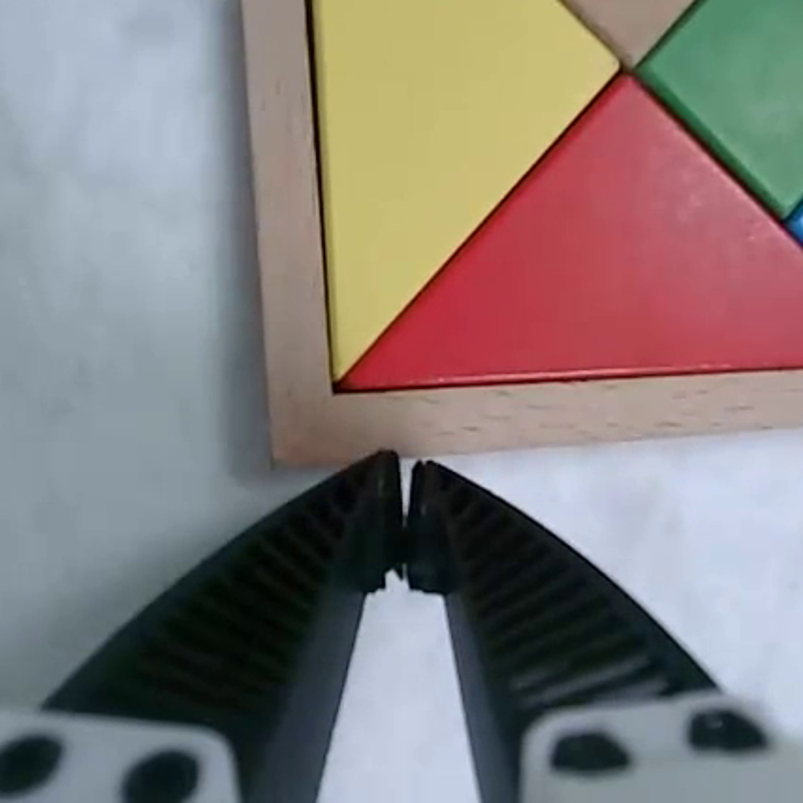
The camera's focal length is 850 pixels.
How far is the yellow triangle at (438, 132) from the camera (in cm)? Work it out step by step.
Actual size ≈ 4.1 cm
Edge pixels: (319, 140), (569, 125)
Apparent size = √((569 - 319)² + (140 - 125)²) = 250 px
Depth = focal length × actual size / apparent size = 850 × 4.1 / 250 = 13.9 cm
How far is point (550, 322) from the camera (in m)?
0.141
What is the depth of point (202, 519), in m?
0.130
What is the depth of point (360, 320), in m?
0.135
